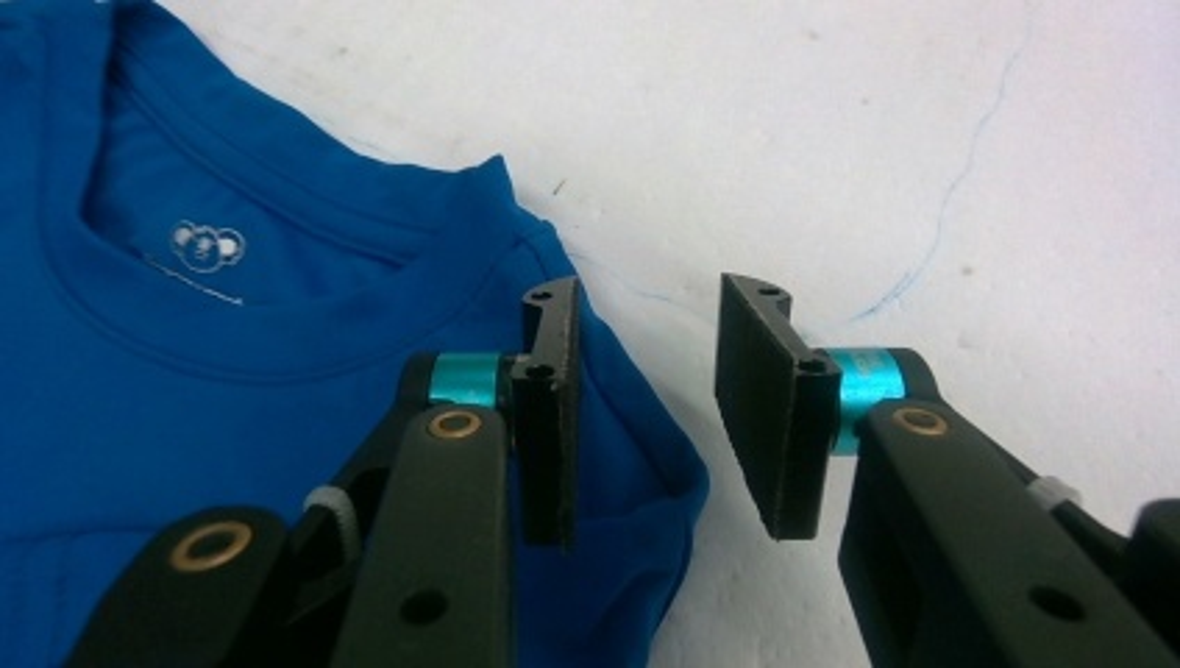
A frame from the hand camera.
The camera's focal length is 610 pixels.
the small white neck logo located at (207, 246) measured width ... 0.4 inches
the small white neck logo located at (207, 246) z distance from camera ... 5.2 inches
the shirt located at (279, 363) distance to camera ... 4.7 inches
